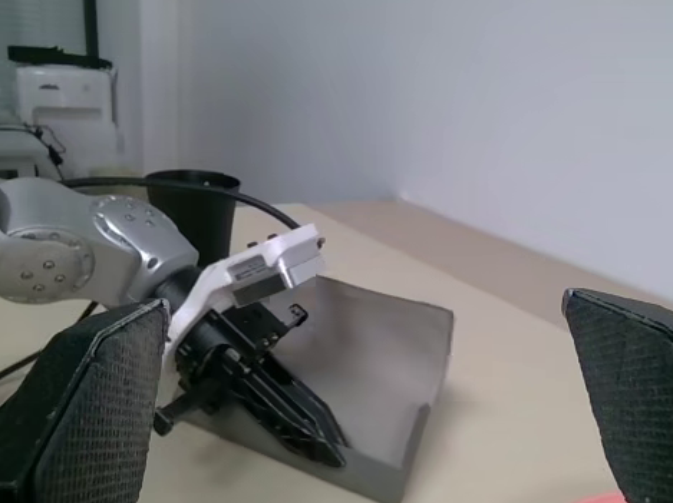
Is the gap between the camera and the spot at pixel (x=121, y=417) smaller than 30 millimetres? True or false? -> False.
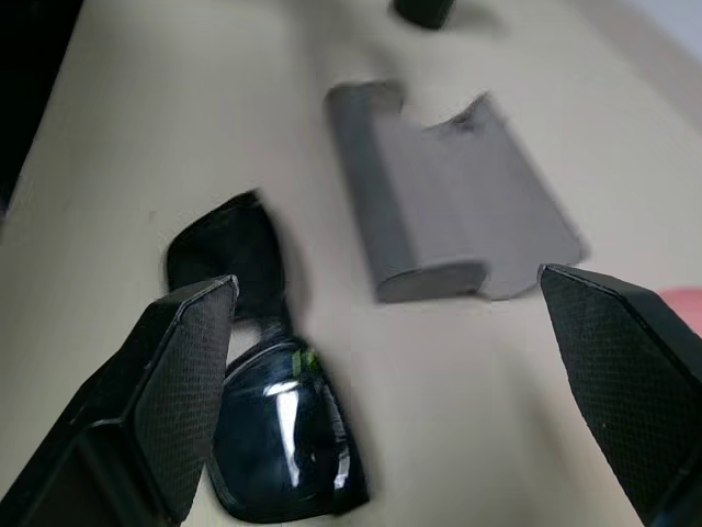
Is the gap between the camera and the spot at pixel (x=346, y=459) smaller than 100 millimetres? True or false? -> False.
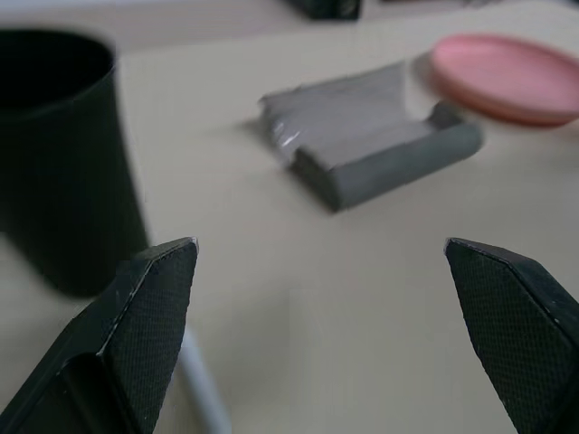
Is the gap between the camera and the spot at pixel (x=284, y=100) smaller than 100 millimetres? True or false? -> False.
